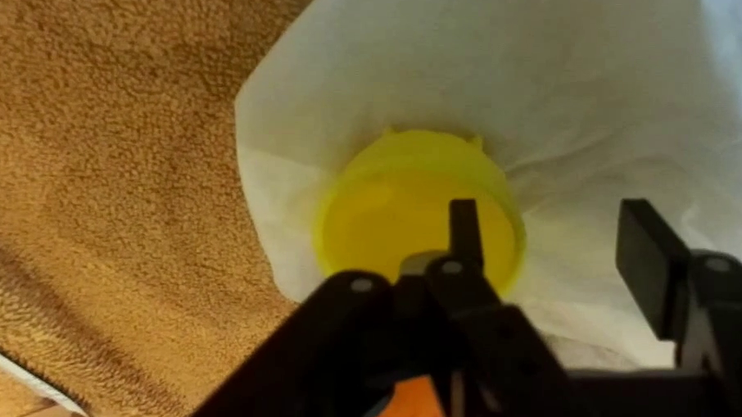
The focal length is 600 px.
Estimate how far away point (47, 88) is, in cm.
18.3
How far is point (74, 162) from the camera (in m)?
0.199
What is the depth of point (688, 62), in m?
0.153
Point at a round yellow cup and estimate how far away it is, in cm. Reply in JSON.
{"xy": [381, 219], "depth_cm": 16.8}
